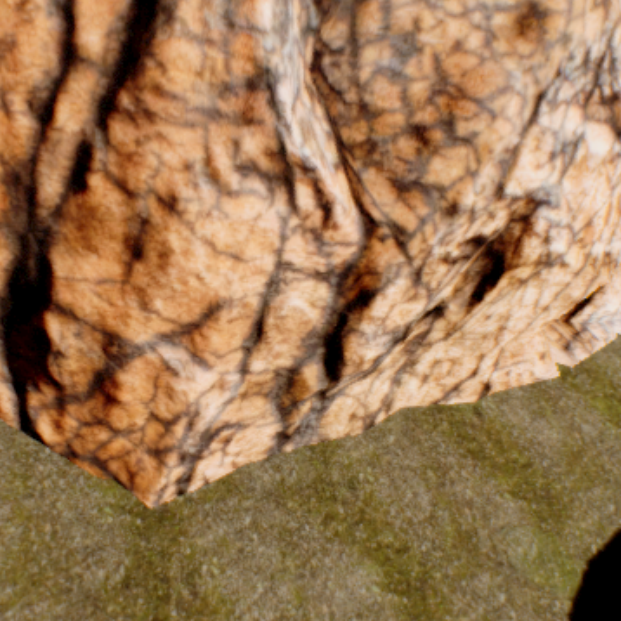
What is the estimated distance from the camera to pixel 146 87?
6225 millimetres

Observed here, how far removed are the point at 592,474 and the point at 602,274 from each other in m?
3.78

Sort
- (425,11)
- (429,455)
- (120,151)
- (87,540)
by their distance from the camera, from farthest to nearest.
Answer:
(429,455) → (87,540) → (425,11) → (120,151)

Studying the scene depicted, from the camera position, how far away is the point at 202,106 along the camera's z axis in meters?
6.25

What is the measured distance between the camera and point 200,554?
8062 mm

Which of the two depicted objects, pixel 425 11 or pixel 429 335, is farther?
pixel 429 335

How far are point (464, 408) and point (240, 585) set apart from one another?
5.35 metres

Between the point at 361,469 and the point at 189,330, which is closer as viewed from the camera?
the point at 189,330

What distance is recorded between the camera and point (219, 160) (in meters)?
6.49

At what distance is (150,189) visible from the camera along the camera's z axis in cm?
657

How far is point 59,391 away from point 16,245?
87.0 inches

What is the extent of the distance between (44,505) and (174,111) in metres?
5.94

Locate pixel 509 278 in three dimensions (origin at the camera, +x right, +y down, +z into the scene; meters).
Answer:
(2.99, -0.46, 8.86)

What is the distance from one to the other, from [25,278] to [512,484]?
28.9 ft

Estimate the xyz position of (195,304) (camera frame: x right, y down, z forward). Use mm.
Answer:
(-1544, -67, 7218)

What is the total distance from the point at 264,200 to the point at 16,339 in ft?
13.8

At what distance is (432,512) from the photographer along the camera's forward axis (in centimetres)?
951

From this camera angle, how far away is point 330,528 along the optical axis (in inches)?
349

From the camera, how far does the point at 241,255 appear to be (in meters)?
6.97

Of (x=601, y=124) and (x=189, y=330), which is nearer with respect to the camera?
(x=189, y=330)

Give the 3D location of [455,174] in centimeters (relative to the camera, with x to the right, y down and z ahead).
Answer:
(177, -168, 726)

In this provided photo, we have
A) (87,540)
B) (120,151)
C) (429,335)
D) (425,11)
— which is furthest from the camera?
(429,335)

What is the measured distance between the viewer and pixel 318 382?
27.5 ft
